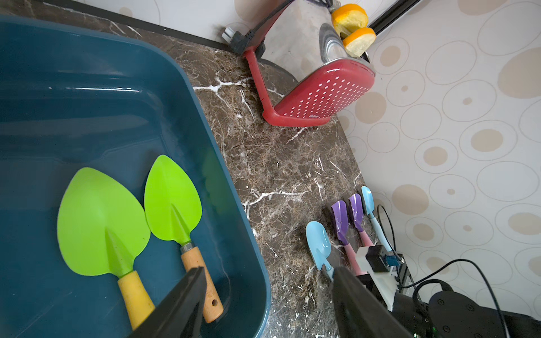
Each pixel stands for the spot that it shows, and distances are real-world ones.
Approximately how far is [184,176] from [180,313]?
0.22 metres

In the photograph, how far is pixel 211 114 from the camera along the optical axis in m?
0.35

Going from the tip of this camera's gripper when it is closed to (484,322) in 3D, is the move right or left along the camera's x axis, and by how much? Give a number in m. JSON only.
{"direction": "right", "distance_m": 0.255}

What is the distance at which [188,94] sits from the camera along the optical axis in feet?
0.82

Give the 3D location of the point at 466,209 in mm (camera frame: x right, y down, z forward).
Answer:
(607, 116, 577)

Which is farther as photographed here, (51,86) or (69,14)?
(69,14)

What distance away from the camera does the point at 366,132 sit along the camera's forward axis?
724mm

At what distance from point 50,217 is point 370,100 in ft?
2.72

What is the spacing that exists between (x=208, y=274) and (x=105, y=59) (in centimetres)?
26.9

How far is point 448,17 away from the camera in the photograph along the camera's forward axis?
1.731 ft

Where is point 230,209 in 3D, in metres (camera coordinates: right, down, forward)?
(-0.051, 0.050, 0.252)

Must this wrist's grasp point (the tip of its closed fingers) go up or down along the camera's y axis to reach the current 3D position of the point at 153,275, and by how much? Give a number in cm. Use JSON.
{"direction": "down", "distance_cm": 6.6}

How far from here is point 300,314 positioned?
0.34 meters

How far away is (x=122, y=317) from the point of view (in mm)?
195

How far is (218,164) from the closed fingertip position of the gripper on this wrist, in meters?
0.17

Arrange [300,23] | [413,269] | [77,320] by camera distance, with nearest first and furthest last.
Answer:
[77,320] → [300,23] → [413,269]

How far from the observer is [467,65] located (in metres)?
0.52

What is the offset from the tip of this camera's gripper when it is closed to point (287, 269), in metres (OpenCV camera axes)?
(0.036, 0.126, 0.259)

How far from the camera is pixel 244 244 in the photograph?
248 mm

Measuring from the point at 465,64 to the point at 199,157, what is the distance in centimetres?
73.9

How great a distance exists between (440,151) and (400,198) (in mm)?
187

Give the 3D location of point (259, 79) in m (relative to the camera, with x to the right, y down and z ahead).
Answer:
(-0.020, -0.183, 0.414)

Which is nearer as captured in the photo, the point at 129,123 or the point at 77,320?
the point at 77,320

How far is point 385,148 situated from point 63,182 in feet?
2.68

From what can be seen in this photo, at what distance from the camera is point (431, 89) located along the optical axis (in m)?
0.58

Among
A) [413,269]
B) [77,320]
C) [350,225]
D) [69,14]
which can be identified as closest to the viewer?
[77,320]

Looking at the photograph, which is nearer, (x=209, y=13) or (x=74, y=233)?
(x=74, y=233)
